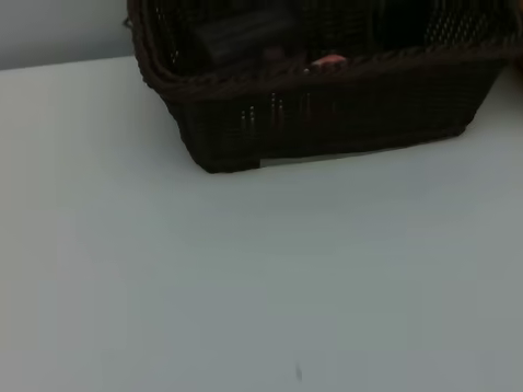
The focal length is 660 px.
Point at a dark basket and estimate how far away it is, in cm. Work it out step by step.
Location: (333, 104)
Edges: (149, 86), (491, 86)
Span in the image = 491 - 149 = 342 px
True span ≈ 26.5 cm
Depth = focal length * true span / span in the image = 660 * 26.5 / 342 = 51.1 cm
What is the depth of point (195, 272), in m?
0.49
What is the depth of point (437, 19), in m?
0.65
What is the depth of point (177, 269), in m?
0.49
